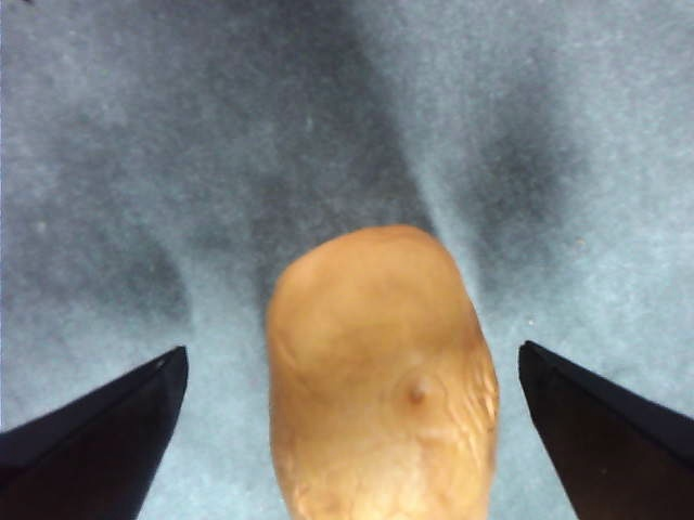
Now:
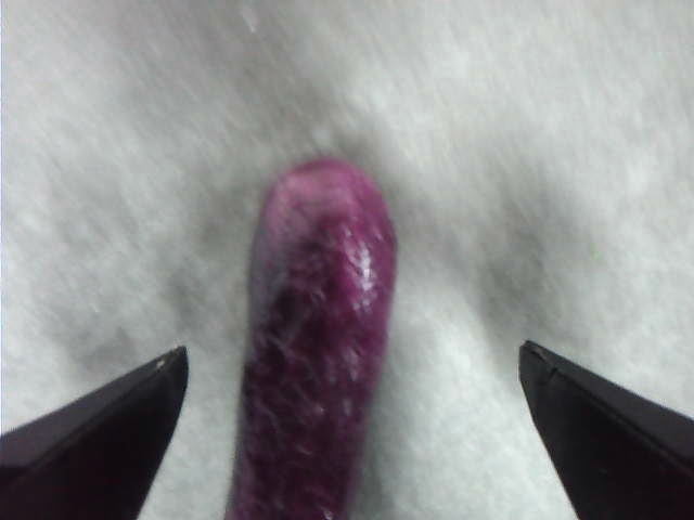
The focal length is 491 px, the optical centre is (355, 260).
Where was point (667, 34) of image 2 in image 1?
out of view
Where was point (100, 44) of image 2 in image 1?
out of view
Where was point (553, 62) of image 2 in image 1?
out of view
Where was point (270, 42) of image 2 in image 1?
out of view
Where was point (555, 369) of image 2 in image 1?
on the gripper
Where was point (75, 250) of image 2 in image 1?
out of view
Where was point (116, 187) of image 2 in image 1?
out of view
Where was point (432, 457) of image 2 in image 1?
out of view
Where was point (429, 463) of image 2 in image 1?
out of view
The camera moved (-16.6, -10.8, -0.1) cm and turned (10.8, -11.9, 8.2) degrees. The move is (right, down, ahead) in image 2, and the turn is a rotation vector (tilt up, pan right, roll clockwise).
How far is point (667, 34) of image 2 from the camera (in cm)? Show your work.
In image 1: out of view, so can't triangulate
Depth ≈ 15.8 cm
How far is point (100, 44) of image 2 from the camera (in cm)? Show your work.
In image 1: out of view, so can't triangulate
Depth ≈ 17.2 cm
